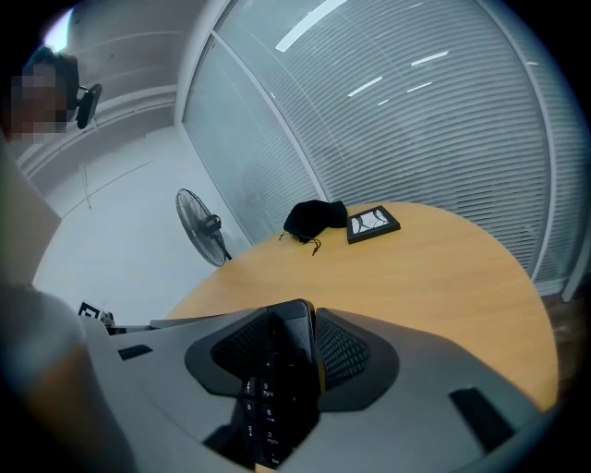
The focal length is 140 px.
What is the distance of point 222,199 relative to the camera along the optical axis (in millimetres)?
1226

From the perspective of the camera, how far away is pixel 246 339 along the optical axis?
2.76 inches

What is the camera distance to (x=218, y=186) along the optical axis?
1.14m

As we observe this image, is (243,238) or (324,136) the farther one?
(243,238)

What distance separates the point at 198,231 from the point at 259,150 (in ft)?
2.52

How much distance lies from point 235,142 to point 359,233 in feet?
3.19

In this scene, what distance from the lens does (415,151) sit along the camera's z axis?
34.0 centimetres

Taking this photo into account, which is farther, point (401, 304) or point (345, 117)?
point (345, 117)

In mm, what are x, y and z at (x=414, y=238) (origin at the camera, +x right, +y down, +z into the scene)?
(208, 0, 205)

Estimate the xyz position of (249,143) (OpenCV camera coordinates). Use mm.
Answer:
(-287, -583, 736)

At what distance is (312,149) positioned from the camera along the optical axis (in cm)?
56.9

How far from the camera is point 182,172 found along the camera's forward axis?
1.01 metres

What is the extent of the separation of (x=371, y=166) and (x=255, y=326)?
1.958 feet

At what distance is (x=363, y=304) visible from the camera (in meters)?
0.16

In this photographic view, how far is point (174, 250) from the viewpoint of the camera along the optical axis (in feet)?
3.13

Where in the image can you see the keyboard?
(268, 388)

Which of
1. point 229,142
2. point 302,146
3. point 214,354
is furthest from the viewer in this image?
point 229,142

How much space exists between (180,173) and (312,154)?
1240mm
